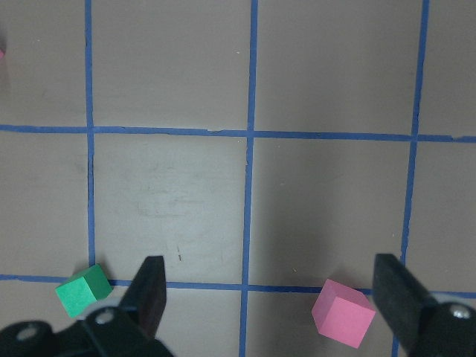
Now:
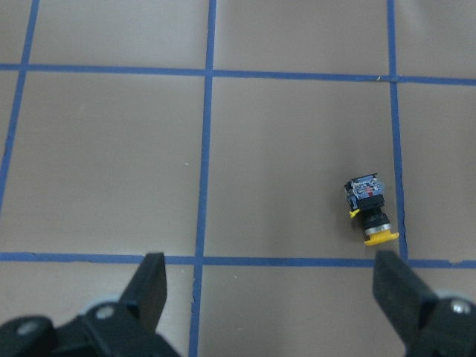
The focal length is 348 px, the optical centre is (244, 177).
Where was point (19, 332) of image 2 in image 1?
on the gripper
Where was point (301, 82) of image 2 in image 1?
out of view
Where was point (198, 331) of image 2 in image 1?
[250, 185]
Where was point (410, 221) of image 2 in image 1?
[425, 103]
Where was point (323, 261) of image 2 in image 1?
[349, 135]
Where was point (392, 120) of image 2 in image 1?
[423, 11]
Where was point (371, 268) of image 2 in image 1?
[387, 141]
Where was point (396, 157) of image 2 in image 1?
[421, 46]
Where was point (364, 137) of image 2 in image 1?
[395, 28]
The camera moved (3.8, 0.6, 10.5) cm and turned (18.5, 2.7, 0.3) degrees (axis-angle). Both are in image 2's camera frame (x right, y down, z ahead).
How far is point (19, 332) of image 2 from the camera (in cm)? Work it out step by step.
Same point in image 1: it moves with the camera, so can't triangulate
Depth by eye ~ 9.1 cm
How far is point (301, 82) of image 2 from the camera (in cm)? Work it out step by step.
Same point in image 1: out of view, so can't triangulate
Depth by eye ~ 45.4 cm
